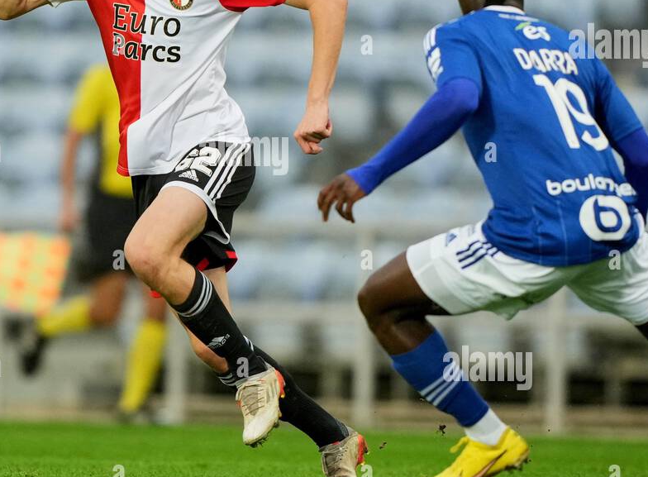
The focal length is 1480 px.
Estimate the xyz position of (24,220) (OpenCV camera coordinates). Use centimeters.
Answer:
(-180, -11, 884)

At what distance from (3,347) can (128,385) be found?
950 millimetres

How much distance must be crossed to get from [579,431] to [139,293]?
8.71 feet

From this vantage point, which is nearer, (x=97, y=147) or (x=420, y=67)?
(x=97, y=147)

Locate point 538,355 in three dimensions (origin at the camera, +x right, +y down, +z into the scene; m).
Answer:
(1.23, 0.67, 8.64)

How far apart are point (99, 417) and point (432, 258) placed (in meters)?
4.92

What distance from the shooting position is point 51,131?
34.3ft

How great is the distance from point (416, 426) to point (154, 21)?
4.32 meters

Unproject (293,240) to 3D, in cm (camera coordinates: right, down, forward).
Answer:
(-20, 1, 959)

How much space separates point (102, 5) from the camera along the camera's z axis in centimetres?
488

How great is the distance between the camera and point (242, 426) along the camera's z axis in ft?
27.9

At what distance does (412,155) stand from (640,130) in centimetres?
82

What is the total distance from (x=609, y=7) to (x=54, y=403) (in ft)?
15.9

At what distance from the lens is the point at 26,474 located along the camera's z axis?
5175mm

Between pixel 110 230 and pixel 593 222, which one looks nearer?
pixel 593 222

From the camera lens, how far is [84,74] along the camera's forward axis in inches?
424

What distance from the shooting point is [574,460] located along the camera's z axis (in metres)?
6.72

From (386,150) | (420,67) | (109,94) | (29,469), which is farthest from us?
(420,67)

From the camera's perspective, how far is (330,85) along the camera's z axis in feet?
15.4

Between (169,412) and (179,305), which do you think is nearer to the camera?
(179,305)

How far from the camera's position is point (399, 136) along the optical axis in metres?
4.35

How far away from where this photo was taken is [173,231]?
4.54 meters

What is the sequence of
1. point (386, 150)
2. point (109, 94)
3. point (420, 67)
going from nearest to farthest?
point (386, 150), point (109, 94), point (420, 67)
